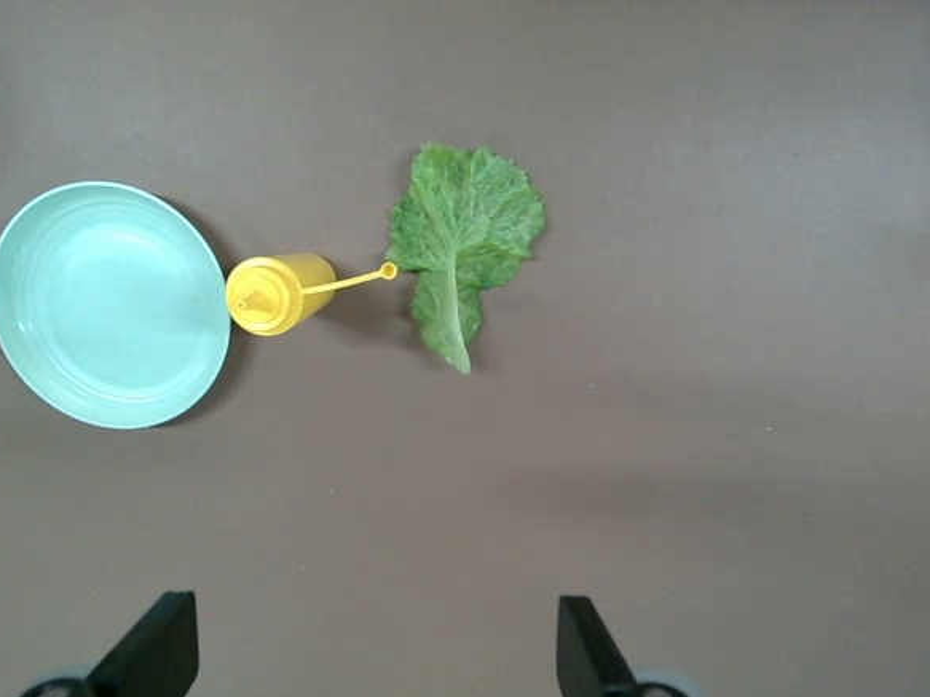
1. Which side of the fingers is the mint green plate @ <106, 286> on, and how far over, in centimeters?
24.9cm left
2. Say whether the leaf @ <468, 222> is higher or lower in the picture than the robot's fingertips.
higher
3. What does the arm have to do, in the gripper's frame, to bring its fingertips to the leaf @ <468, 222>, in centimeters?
4.8cm right, 14.8cm up, 32.9cm forward
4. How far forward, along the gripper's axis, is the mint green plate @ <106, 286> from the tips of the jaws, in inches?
14.2in
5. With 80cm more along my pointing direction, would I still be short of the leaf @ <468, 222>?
nope
